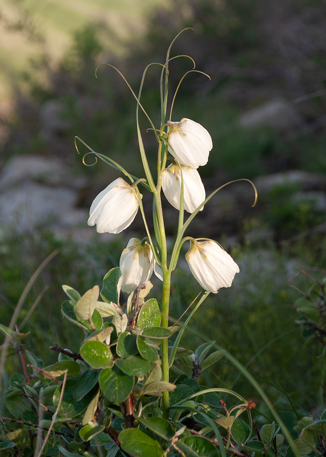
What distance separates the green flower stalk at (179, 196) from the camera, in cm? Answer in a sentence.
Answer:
The camera sees the green flower stalk at (179, 196) at a depth of 36.8 cm.
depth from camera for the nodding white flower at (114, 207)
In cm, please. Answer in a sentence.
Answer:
The distance between the lens and the nodding white flower at (114, 207) is 34.3 cm.
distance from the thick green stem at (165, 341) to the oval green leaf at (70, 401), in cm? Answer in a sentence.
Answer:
The direct distance between the thick green stem at (165, 341) and the oval green leaf at (70, 401) works out to 6.6 cm.
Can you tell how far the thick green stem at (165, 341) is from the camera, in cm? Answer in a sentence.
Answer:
The depth of the thick green stem at (165, 341) is 32.9 cm.
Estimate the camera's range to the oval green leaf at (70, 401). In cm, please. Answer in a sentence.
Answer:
The estimated depth of the oval green leaf at (70, 401) from the camera is 31.7 cm.
